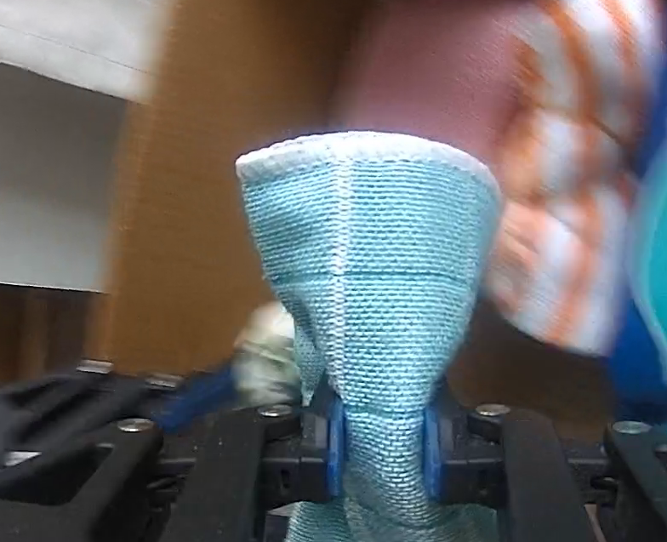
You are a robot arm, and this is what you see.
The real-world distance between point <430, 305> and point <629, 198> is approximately 9.2 cm.
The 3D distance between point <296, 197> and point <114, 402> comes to 13.1 cm.
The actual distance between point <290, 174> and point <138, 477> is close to 6.3 cm.
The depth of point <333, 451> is 9.6 cm.
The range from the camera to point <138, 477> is 8.2 cm.
